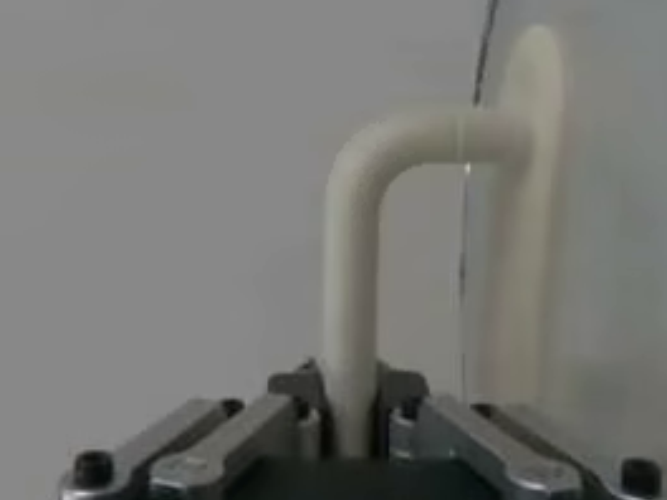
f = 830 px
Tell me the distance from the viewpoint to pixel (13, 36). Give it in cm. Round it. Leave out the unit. 51
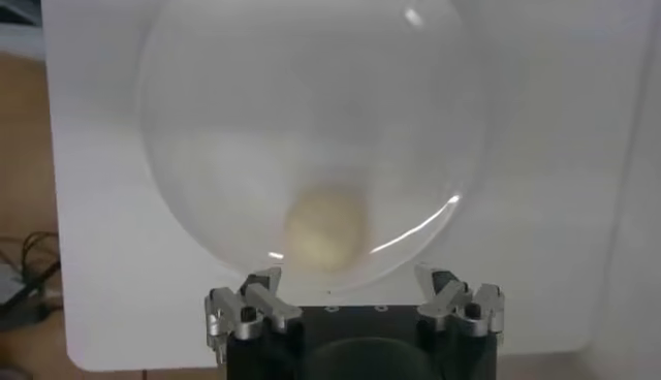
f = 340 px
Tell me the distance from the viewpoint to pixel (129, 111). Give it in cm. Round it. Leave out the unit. 30
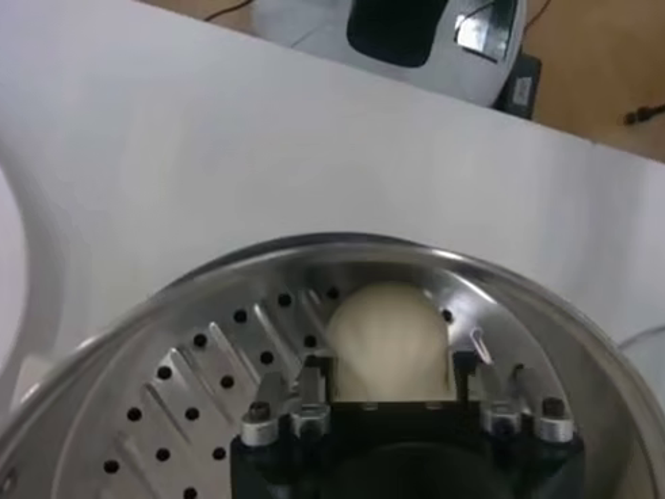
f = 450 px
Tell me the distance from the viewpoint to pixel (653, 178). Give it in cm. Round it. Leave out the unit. 41
